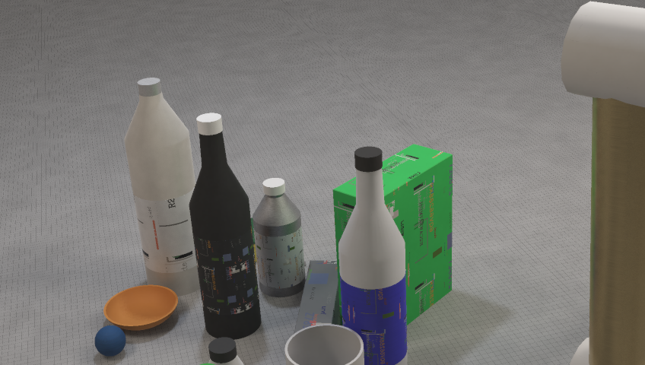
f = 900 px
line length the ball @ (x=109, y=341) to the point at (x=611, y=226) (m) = 0.7
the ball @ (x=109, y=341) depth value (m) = 1.2
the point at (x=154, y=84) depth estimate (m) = 1.2
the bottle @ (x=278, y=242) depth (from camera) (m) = 1.2
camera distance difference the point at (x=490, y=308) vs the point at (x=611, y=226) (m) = 0.5
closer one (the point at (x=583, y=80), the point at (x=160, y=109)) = point at (x=583, y=80)
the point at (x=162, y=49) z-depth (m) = 2.4
